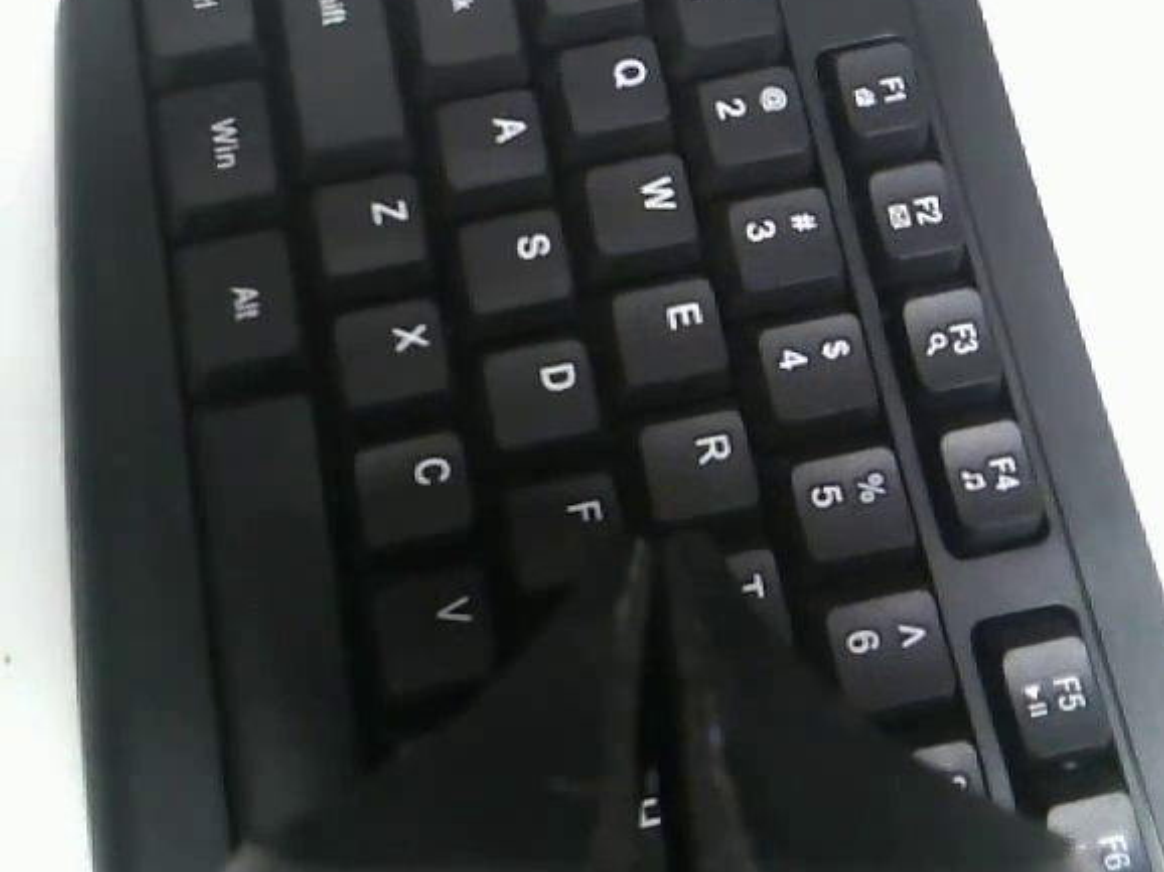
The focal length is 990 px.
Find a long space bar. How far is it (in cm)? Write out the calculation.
Location: (270, 566)
Edges: (214, 623), (339, 610)
Size in pixels = √((339 − 214)² + (623 − 610)²) = 126 px
Physical size ≈ 1.7 cm
Distance = focal length × physical size / size in pixels = 990 × 1.7 / 126 = 13.4 cm
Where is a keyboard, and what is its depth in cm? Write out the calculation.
Location: (490, 258)
Edges: (67, 420), (1104, 420)
Size in pixels = 1104 − 67 = 1037 px
Physical size ≈ 14.5 cm
Distance = focal length × physical size / size in pixels = 990 × 14.5 / 1037 = 13.8 cm
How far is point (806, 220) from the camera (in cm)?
14.2
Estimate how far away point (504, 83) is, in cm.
14.7
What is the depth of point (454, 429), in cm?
13.6
